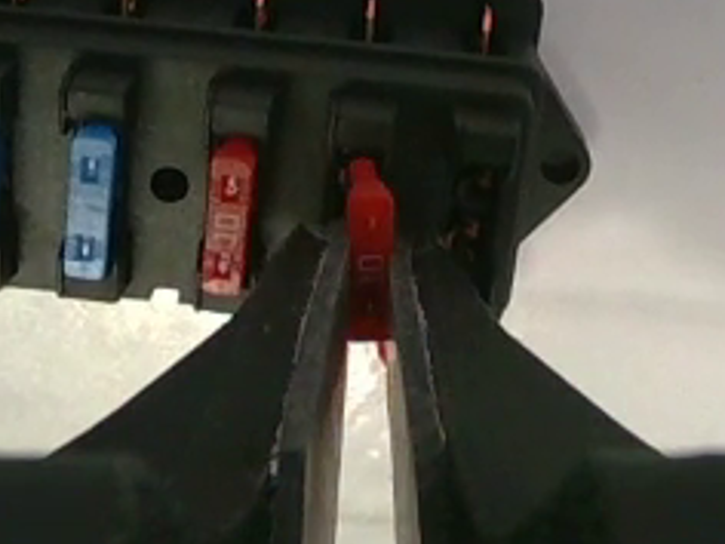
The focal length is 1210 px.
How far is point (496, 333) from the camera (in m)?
0.105
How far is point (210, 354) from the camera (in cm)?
9.9
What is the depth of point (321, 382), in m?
0.100
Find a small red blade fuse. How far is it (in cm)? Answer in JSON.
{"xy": [370, 207], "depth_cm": 14.2}
